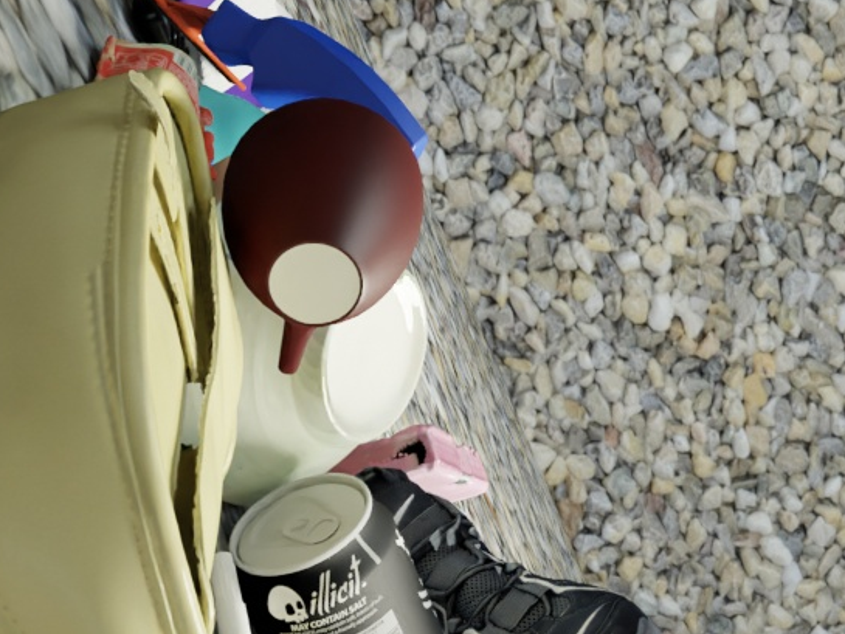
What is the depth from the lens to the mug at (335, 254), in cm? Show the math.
Edges: (295, 102), (295, 373)
True span across the line of sight ≈ 11.2 cm
Apparent span = 373 - 102 = 271 px
Focal length ≈ 1420 px
Depth = focal length × true span / apparent span = 1420 × 11.2 / 271 = 58.7 cm
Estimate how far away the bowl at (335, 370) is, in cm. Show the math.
Edges: (231, 262), (230, 503)
True span across the line of sight ≈ 11.6 cm
Apparent span = √((231 - 230)² + (503 - 262)²) = 241 px
Depth = focal length × true span / apparent span = 1420 × 11.6 / 241 = 68.3 cm
